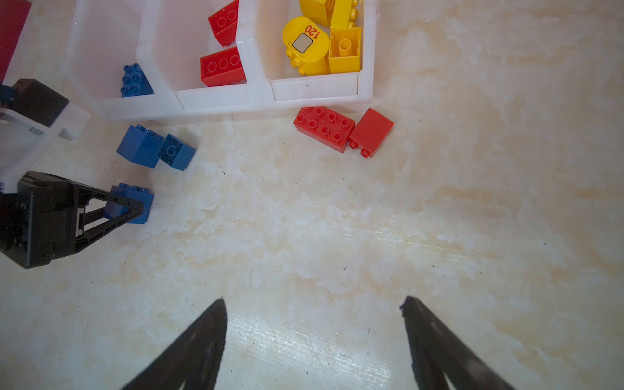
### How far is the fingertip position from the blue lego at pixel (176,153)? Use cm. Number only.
27.0

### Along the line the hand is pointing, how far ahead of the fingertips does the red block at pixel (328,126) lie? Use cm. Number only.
18.2

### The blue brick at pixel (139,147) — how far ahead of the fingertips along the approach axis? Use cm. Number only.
20.7

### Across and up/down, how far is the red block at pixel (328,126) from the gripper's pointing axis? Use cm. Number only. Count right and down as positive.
[1.5, -3.9]

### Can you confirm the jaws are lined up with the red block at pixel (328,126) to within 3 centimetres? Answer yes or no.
no

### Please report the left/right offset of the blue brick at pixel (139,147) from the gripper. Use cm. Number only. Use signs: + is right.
-22.3

